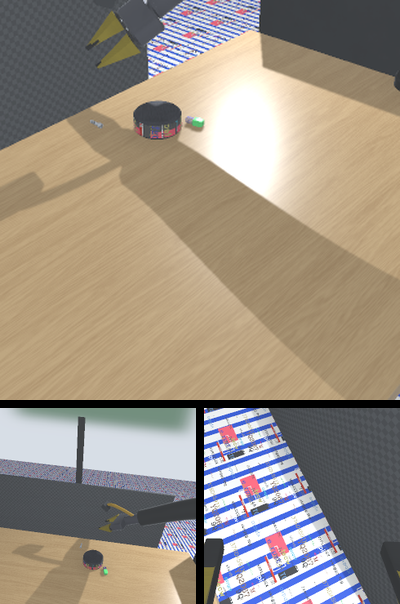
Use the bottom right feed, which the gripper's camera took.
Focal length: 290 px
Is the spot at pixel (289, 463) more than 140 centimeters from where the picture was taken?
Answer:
No.
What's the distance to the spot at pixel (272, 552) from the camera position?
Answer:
Roughly 87.8 centimeters.
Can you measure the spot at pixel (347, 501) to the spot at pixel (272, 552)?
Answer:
Roughly 27.4 centimeters.
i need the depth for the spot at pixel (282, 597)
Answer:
Roughly 85.0 centimeters.
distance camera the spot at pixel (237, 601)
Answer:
Roughly 82.1 centimeters.
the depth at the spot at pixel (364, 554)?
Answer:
Roughly 80.8 centimeters.
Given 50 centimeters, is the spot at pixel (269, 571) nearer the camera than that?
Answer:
No.
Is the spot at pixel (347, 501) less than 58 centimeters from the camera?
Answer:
No.
